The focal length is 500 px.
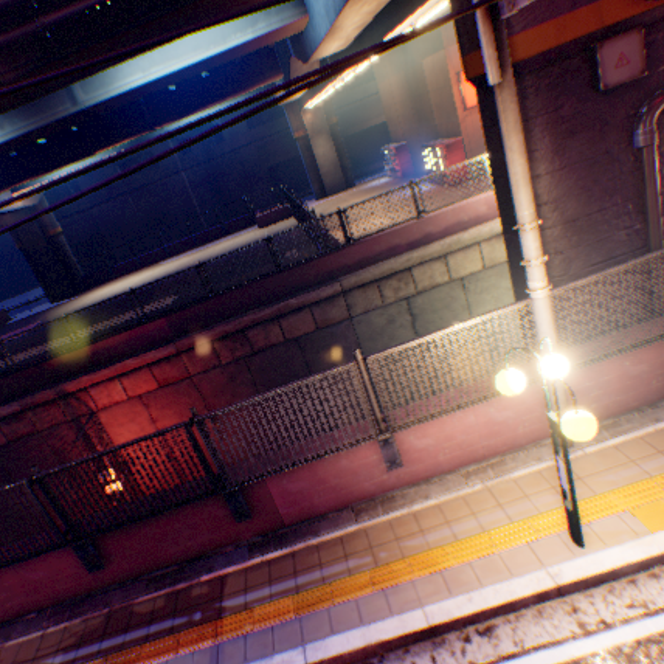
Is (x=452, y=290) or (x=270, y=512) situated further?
(x=452, y=290)

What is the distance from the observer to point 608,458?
22.0ft

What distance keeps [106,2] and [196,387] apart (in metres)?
11.7

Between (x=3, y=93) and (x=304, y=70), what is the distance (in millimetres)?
22319

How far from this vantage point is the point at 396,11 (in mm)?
12378

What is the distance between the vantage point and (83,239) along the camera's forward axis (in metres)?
45.5

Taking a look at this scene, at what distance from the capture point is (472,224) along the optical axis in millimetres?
17361

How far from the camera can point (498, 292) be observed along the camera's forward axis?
18173 mm

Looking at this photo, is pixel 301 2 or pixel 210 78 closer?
pixel 301 2

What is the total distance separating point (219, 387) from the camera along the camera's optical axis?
57.8 ft

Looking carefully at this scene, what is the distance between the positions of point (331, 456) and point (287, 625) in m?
2.15

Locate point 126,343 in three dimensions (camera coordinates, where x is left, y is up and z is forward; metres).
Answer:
(7.26, -0.42, 16.68)

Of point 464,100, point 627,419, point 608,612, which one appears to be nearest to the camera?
point 608,612

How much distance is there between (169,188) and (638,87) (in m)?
43.9

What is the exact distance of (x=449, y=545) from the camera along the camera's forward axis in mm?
6112

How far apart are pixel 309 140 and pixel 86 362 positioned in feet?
81.8

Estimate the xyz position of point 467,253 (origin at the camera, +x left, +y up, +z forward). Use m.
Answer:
(-4.45, 2.61, 17.47)

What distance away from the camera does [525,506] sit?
6362 millimetres

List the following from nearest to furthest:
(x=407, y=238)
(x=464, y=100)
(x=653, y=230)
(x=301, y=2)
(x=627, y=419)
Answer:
(x=627, y=419) < (x=653, y=230) < (x=301, y=2) < (x=407, y=238) < (x=464, y=100)

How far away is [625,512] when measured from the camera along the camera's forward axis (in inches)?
233

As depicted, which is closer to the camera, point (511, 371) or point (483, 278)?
point (511, 371)

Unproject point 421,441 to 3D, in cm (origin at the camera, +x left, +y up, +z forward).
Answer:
(-119, -153, 701)

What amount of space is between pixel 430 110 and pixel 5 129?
65.6ft
